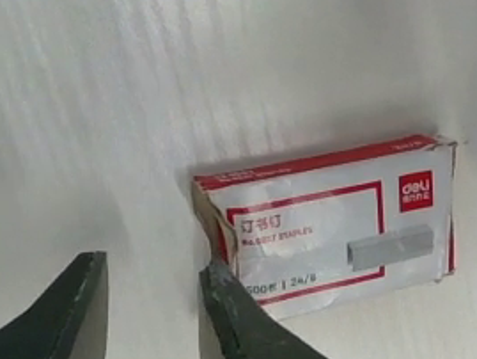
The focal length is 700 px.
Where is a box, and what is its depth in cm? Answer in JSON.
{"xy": [327, 230], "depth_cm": 17.8}
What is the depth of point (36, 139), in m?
0.161
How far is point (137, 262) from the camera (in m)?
0.176
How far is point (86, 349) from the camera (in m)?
0.111
